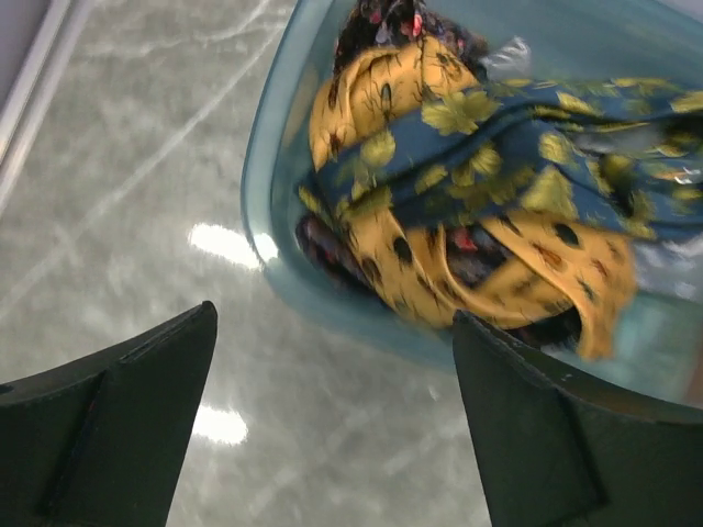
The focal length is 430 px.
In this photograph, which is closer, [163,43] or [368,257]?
[368,257]

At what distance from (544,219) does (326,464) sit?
0.23 metres

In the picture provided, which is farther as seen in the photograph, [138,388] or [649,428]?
[138,388]

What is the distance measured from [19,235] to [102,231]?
2.07 inches

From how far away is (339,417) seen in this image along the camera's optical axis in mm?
310

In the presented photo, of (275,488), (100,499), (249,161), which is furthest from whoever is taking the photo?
(275,488)

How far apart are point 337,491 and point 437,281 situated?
6.85 inches

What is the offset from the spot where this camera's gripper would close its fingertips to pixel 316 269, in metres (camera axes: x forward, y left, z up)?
(0.110, 0.014, 0.016)

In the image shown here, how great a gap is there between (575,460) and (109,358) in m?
0.09

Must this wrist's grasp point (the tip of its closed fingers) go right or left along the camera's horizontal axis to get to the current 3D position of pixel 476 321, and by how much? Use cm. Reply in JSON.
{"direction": "right", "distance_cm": 4.4}

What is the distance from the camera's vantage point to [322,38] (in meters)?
0.25

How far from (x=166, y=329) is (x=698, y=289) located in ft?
1.19

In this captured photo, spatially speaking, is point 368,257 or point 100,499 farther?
point 368,257

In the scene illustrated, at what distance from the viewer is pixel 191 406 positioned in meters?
0.13

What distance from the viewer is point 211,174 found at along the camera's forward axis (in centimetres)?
30.1

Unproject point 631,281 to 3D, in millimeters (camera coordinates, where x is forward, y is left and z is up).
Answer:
(313, -207, -11)

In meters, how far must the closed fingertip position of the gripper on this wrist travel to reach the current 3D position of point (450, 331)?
0.13

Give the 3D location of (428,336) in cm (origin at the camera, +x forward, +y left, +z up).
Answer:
(24.8, -4.6, -4.1)

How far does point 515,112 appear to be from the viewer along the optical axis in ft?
0.85

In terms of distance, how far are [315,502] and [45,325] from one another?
22.2 centimetres

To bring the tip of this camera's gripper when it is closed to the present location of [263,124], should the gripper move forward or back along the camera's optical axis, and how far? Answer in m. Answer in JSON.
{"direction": "forward", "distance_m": 0.080}

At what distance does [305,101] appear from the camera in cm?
25.9

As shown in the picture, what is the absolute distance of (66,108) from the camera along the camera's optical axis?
0.949 feet

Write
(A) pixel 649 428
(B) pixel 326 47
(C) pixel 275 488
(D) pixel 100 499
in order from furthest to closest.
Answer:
(C) pixel 275 488, (B) pixel 326 47, (D) pixel 100 499, (A) pixel 649 428

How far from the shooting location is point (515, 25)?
28.3 centimetres

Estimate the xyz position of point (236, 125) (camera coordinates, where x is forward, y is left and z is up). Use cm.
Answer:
(30.5, 8.1, 10.0)

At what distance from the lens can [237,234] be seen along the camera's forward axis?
0.30m
